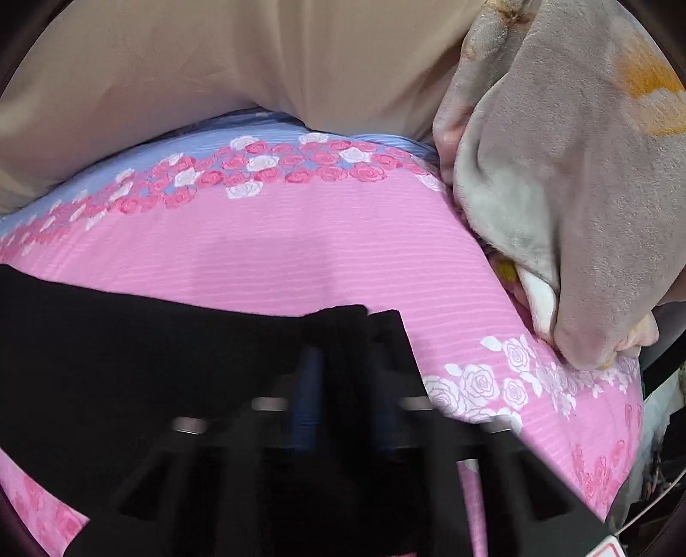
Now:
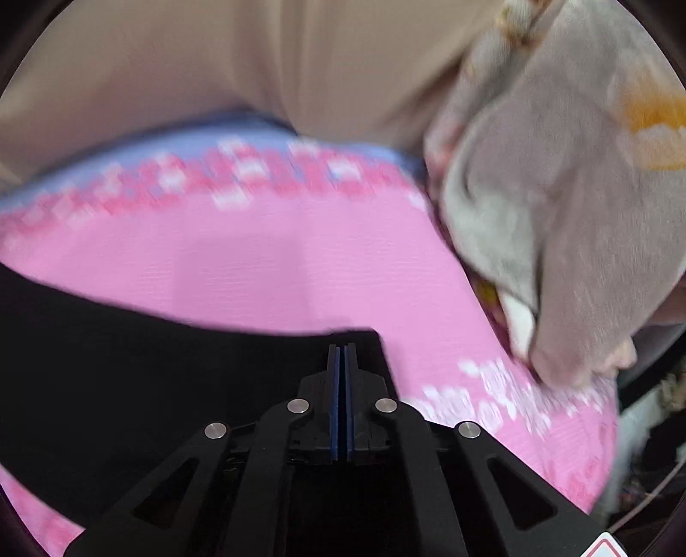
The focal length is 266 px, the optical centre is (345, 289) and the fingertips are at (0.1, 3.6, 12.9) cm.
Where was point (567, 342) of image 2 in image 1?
[589, 316]
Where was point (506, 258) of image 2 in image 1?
[523, 234]
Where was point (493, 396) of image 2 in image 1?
[517, 372]
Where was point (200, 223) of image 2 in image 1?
[215, 216]
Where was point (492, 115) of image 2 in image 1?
[496, 90]
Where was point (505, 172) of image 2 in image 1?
[515, 147]
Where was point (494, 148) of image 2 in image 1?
[502, 123]
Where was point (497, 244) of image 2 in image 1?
[512, 220]
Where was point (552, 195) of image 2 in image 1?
[563, 166]
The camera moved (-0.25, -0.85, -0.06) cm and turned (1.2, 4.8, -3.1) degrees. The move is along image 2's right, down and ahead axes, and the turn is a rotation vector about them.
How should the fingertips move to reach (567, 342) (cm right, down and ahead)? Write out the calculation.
Match in image 1: (589, 316)
Lens distortion: too large to triangulate
Depth by eye ≈ 16.7 cm
Right of the camera ≈ 19.3 cm
Down from the camera ≈ 4.6 cm
From the fingertips = (right, down, depth) − fingertips = (19.3, 4.6, 16.7) − (0.1, 3.6, 12.9) = (19.2, 1.0, 3.8) cm
Would closing now pinch that exact spot? no
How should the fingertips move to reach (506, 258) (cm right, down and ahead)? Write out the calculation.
Match in image 1: (523, 234)
Lens distortion: too large to triangulate
Depth by eye ≈ 20.8 cm
Right of the camera ≈ 14.7 cm
Down from the camera ≈ -2.8 cm
From the fingertips = (right, down, depth) − fingertips = (14.7, -2.8, 20.8) − (0.1, 3.6, 12.9) = (14.6, -6.4, 7.9) cm
Would closing now pinch that exact spot? no
